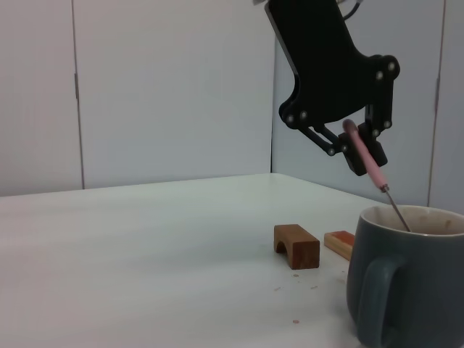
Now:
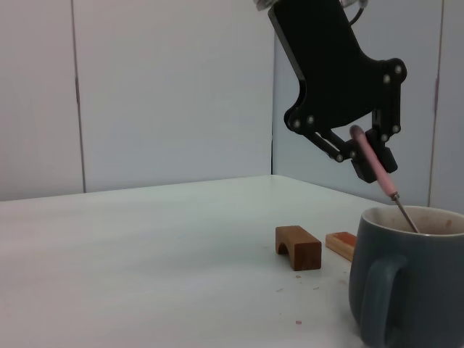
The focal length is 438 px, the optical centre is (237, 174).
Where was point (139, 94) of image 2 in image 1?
[139, 91]
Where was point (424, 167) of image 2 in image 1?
[424, 166]
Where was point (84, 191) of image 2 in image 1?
[83, 187]
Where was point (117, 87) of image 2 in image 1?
[116, 84]
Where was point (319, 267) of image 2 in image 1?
[317, 266]
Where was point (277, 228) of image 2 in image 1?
[275, 227]
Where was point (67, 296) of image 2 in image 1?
[63, 293]
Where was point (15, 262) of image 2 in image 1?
[12, 259]
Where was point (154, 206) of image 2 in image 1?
[152, 203]
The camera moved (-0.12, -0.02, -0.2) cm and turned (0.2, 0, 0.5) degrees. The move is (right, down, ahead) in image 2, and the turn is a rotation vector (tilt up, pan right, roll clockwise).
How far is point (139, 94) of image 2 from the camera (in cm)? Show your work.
Match in image 1: (139, 91)
Lens distortion: small
With the camera's turn undone = (139, 91) rotated by (-0.2, 0, -0.5) degrees = (138, 93)
Shift in x = 138 − 139 = -1 px, too small to triangulate
Depth ≈ 83.2 cm
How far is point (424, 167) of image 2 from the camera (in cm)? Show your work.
Match in image 1: (424, 166)
Lens distortion: small
With the camera's turn undone = (424, 166) rotated by (-0.2, 0, -0.5) degrees = (424, 166)
Shift in y = 166 − 167 = -1 px, too small to triangulate
Depth ≈ 66.7 cm
